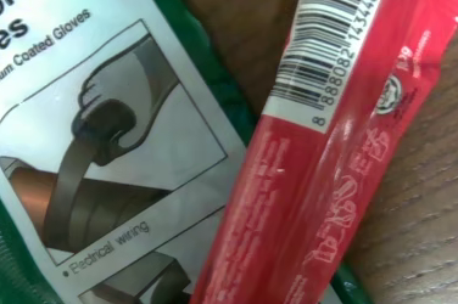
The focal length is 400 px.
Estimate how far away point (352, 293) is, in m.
0.086
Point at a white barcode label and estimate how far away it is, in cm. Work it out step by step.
Position in the image: (335, 13)
Edge pixels: (290, 40), (356, 61)
Size in the image = sqrt((356 - 290)^2 + (61 - 40)^2) = 69 px
Actual size: about 1.3 cm
Depth = focal length * actual size / size in the image = 400 * 1.3 / 69 = 7.5 cm
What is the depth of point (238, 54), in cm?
9.2
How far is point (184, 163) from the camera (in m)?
0.090
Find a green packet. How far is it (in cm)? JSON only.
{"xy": [34, 117], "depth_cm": 9.5}
